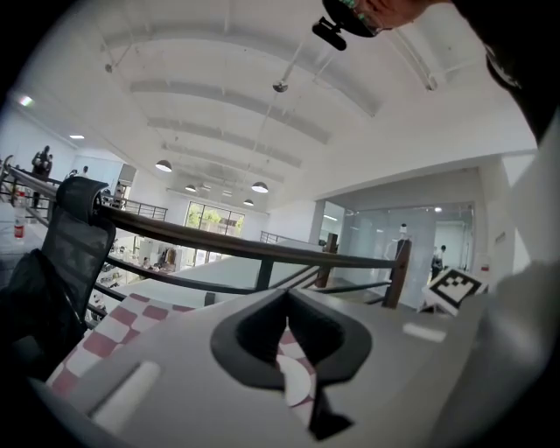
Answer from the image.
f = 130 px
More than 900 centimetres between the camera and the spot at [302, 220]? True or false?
False.
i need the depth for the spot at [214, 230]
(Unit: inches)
209 inches.
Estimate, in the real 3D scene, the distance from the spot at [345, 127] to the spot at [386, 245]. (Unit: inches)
129 inches.
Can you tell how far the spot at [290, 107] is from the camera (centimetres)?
228 centimetres.
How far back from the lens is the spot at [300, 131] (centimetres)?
277 centimetres.
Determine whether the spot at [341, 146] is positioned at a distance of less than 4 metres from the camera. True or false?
True.
